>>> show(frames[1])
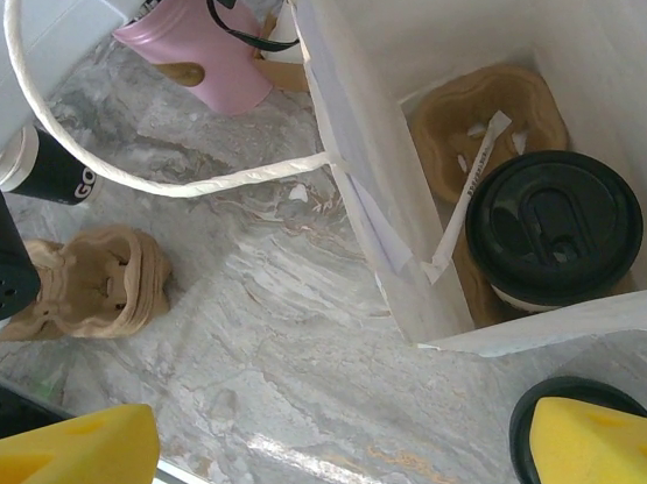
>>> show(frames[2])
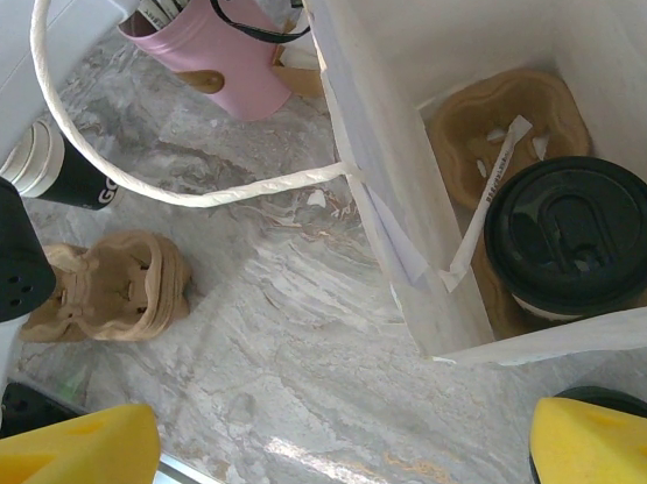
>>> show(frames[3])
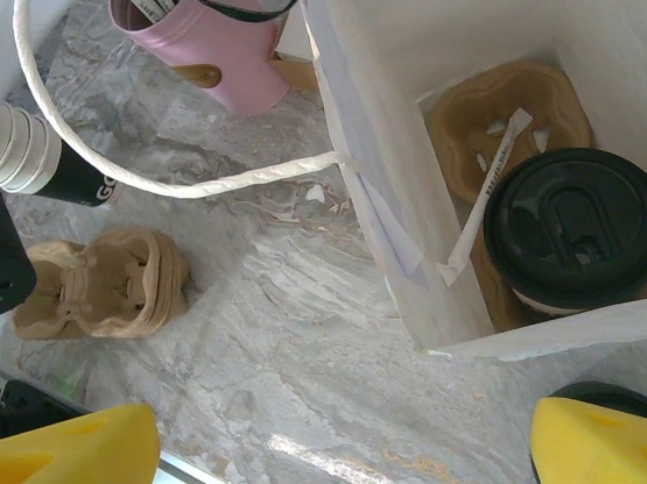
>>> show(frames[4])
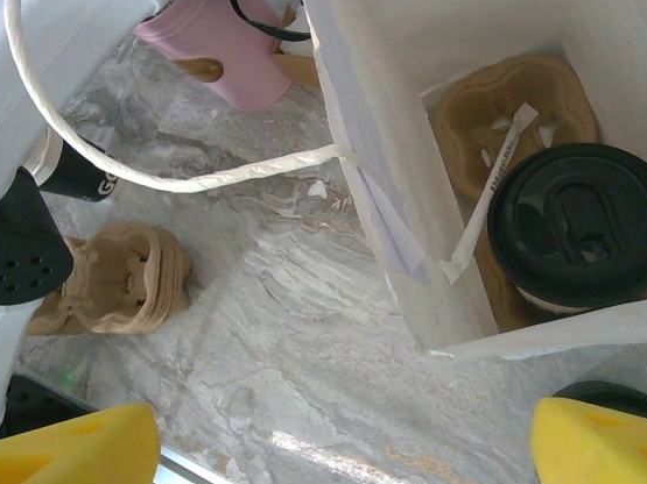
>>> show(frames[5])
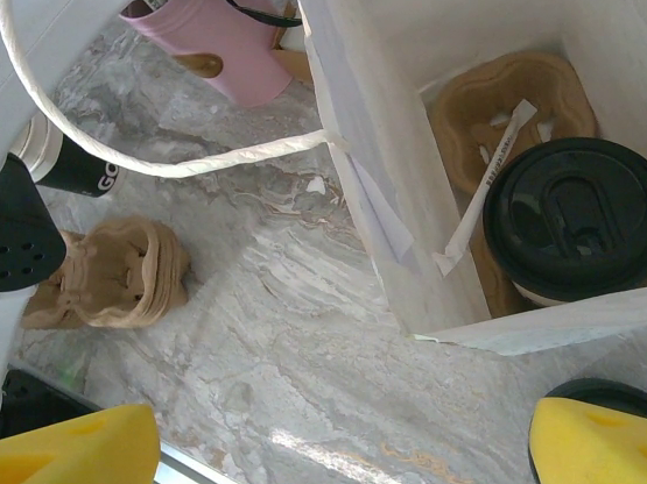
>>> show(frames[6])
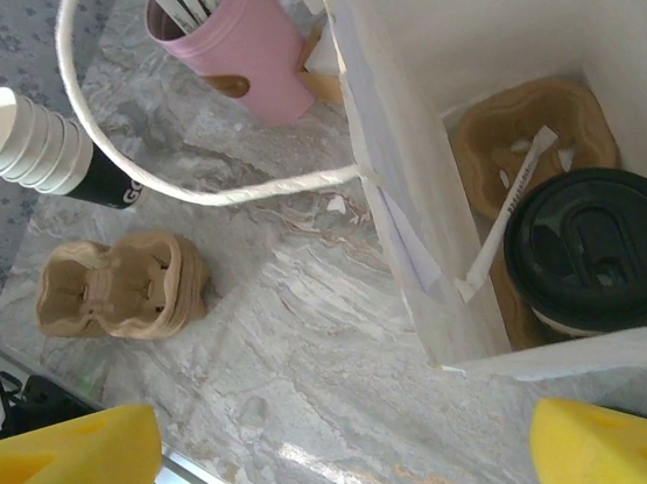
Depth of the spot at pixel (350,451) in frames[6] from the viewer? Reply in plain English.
Looking through the camera, the spot at pixel (350,451) in frames[6] is about 0.389 metres away.
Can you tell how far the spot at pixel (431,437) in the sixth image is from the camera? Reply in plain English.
Measured from the camera, the spot at pixel (431,437) in the sixth image is 0.361 metres away.
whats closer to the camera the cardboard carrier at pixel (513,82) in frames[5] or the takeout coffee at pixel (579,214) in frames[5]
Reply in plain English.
Measured from the camera, the closer of the cardboard carrier at pixel (513,82) in frames[5] and the takeout coffee at pixel (579,214) in frames[5] is the takeout coffee.
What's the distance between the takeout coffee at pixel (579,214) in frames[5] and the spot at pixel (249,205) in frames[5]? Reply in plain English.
In the real scene, the takeout coffee at pixel (579,214) in frames[5] and the spot at pixel (249,205) in frames[5] are separated by 0.336 metres, point to point.
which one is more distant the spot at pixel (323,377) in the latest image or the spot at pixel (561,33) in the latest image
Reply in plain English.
Between the spot at pixel (323,377) in the latest image and the spot at pixel (561,33) in the latest image, the greater distance from the camera belongs to the spot at pixel (323,377) in the latest image.
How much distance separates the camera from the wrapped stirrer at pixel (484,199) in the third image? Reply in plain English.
Along the camera's viewing axis, the wrapped stirrer at pixel (484,199) in the third image is 0.262 metres out.
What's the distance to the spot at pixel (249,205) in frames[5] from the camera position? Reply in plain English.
The estimated depth of the spot at pixel (249,205) in frames[5] from the camera is 0.484 metres.
